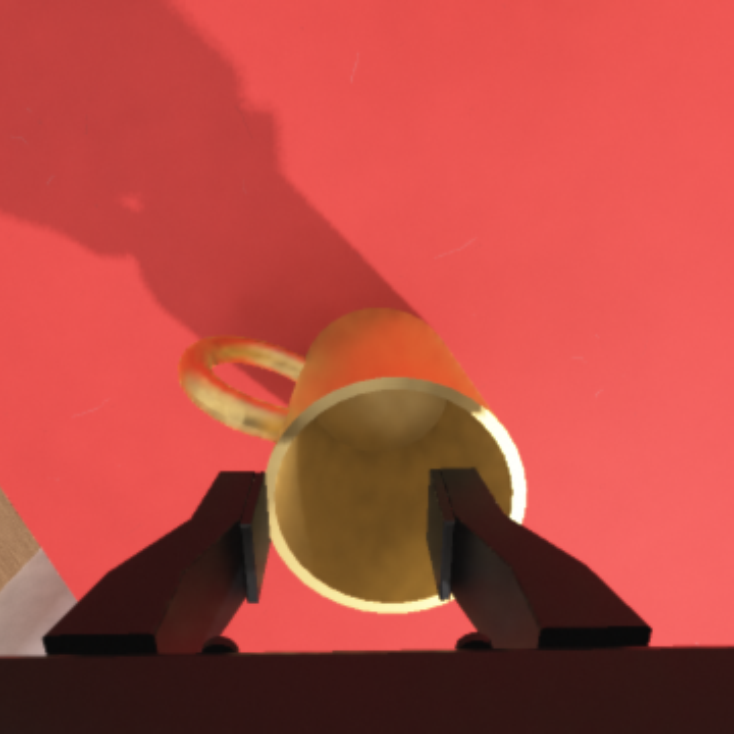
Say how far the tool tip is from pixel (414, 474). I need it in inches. 3.4 inches
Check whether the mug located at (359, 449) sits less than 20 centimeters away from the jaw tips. yes
